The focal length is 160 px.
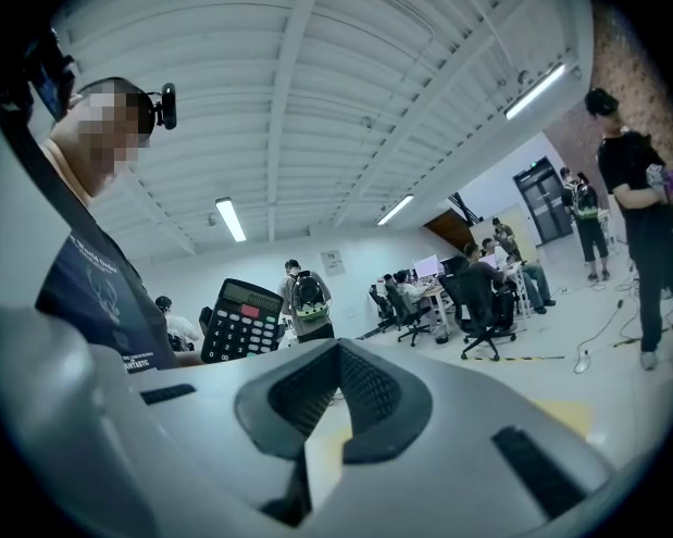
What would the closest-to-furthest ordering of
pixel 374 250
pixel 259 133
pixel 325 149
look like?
pixel 259 133 < pixel 325 149 < pixel 374 250

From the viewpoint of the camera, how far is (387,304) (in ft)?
11.490

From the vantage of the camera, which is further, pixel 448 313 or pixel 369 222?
pixel 369 222

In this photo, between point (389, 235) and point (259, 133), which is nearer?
point (259, 133)

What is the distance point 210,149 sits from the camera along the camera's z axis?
1.259 metres

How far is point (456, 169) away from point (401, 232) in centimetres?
242.0

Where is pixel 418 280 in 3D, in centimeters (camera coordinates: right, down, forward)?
(177.1, 27.0, 334.7)

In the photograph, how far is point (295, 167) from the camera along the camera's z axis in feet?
6.624

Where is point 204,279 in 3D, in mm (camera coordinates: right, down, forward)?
(-2768, 252, 2916)

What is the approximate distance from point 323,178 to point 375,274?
262.5 centimetres

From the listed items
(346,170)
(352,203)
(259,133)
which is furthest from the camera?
(352,203)

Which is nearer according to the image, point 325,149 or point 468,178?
point 325,149

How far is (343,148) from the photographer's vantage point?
1.889 m

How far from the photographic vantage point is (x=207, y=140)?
1.146 meters

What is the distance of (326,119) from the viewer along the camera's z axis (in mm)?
1397

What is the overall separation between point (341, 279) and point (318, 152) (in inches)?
104.41

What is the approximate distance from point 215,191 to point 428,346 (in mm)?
3820

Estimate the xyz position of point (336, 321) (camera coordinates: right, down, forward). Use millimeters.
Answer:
(-1, 1136, 3480)

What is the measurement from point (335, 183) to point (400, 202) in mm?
1418

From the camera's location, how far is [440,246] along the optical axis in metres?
5.213

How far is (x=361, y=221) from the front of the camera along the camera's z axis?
4503mm

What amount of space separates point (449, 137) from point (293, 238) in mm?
3742

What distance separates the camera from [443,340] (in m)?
2.028
